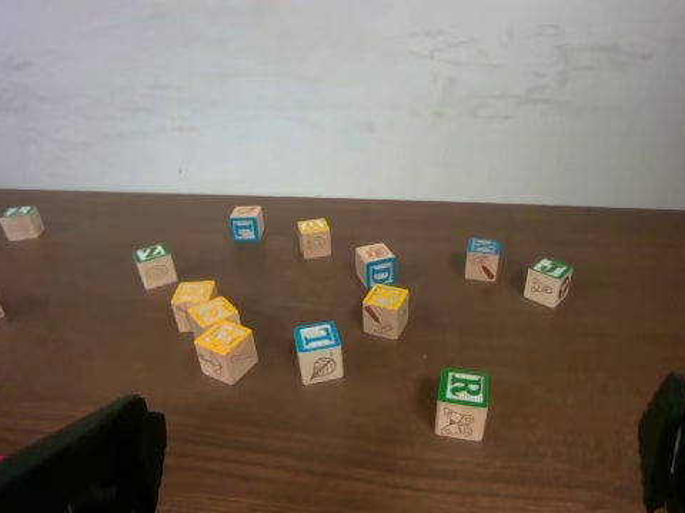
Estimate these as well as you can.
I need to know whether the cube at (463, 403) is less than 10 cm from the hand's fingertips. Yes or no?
No
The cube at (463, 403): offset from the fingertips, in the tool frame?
Right 5.0 cm, down 12.6 cm, forward 14.5 cm
